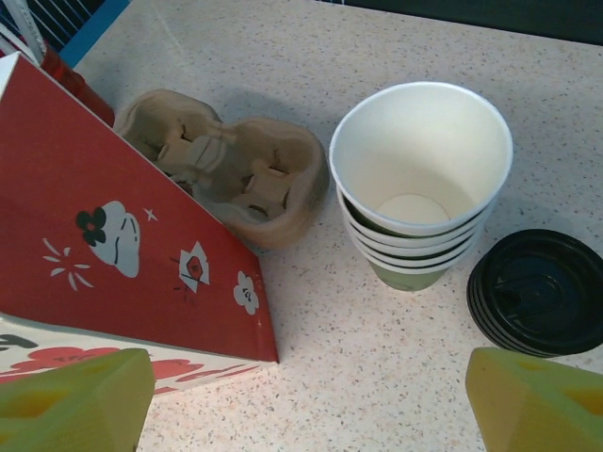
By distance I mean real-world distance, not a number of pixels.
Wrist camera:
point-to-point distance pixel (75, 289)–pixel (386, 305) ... 25.9cm
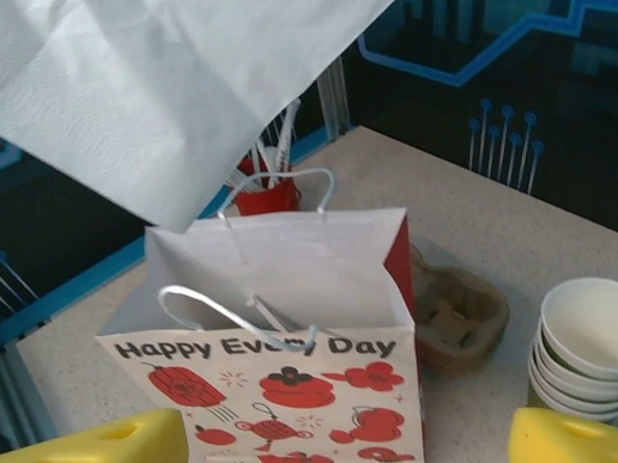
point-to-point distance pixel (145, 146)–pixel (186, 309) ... 21.1cm
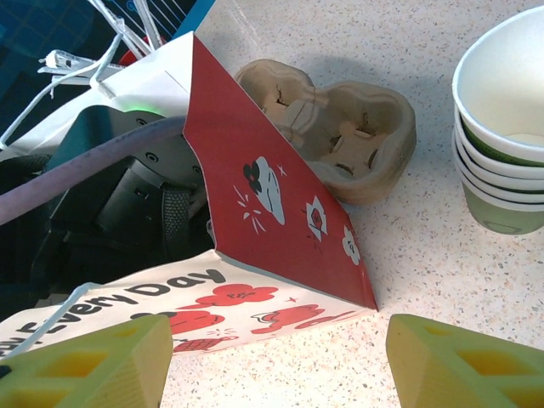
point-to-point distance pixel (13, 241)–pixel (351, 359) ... 28.6cm
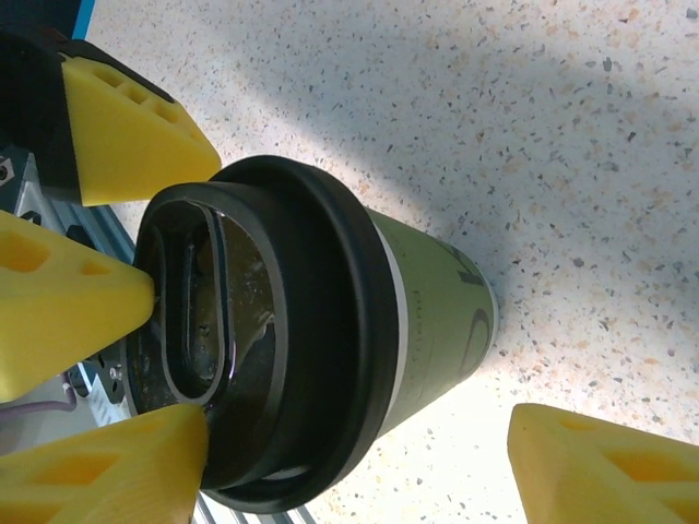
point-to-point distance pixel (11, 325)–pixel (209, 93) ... 27.4cm
